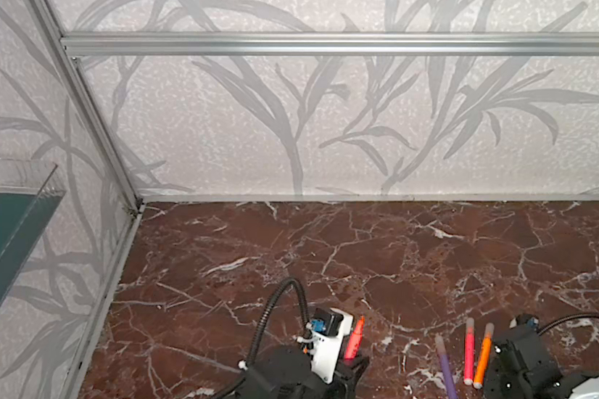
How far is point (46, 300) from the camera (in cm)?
96.3
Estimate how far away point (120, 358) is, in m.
0.98
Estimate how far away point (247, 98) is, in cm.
107.5
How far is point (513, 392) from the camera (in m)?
0.79
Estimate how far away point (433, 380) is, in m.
0.95
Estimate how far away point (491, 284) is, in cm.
108.8
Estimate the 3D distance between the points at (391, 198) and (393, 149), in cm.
13.2
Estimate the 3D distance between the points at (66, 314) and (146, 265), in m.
0.18
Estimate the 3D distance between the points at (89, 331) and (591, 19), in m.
1.13
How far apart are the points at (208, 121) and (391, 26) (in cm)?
42.8
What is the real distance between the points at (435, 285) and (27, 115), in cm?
80.2
